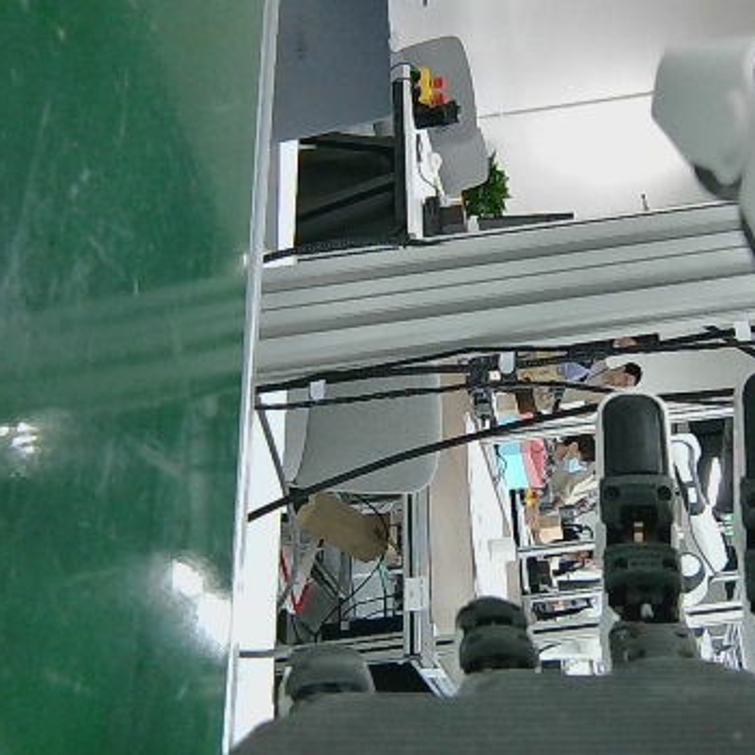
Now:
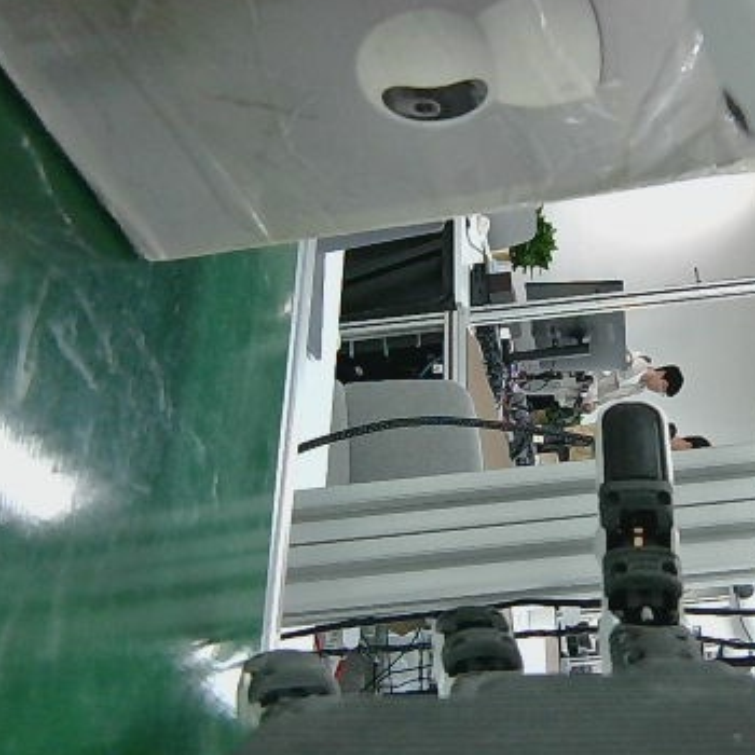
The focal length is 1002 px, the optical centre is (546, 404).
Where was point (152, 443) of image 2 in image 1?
[159, 74]
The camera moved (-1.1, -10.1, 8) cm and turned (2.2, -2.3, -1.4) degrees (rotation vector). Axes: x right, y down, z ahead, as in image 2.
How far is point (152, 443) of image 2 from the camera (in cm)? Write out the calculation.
In image 1: (159, 74)
Lens distortion: small
Without the rotation = (159, 74) rotated by (-2.2, 2.3, 1.4) degrees = (216, 112)
Shift in y = 112 - 443 = -331 px
Pixels from centre = 112 - 404 = -292 px
Depth = (focal length * move down - pixels from centre * move ahead) / shift = (1002 * (-10.1) - (-292) * 8) / (-331) = (-10120.2 - (-2336)) / (-331) = -7784.2 / (-331) = 23.5 cm
